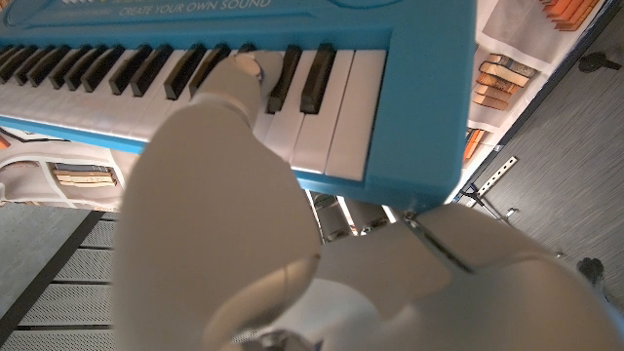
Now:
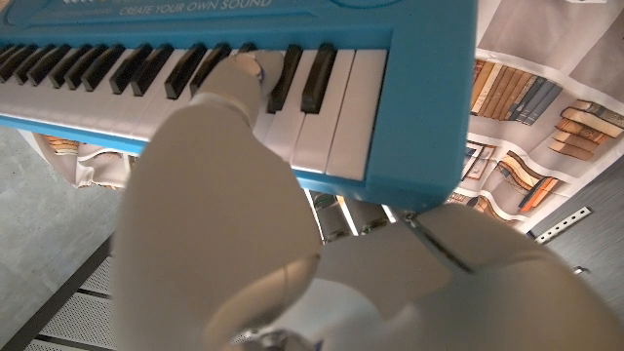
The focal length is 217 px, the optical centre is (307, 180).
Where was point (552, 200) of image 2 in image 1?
[481, 150]
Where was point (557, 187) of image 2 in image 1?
[484, 138]
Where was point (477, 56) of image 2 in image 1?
hidden
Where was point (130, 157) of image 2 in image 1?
[49, 164]
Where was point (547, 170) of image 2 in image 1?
[474, 122]
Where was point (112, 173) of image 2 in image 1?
[30, 186]
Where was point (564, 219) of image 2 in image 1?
[498, 170]
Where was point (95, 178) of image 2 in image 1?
[8, 196]
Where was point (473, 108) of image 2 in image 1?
hidden
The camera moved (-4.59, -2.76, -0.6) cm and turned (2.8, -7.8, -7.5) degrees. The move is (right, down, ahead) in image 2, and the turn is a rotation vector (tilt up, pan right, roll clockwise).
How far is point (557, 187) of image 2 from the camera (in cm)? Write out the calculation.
Same point in image 1: (484, 138)
Lens distortion: small
Corrected for the turn = (484, 138) rotated by (-2.8, 7.8, 7.5) degrees = (542, 172)
Parallax in x = 542 - 557 = -15 px
Pixels from centre = 542 - 307 = 235 px
Depth = (focal length · move right - pixels from centre · move ahead) / parallax = (217 · (-4.59) - 235 · (-0.6)) / (-15) = (-996.03 - (-141)) / (-15) = -855.03 / (-15) = 57.0 cm
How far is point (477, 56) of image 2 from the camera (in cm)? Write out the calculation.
Same point in image 1: hidden, so can't triangulate
Estimated depth ≈ 45.9 cm
